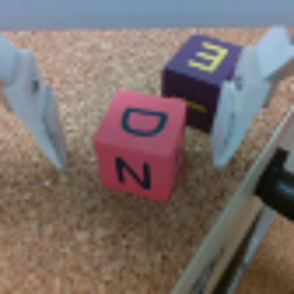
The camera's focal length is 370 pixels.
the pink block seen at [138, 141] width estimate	4 cm.
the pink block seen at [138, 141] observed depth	16 cm.
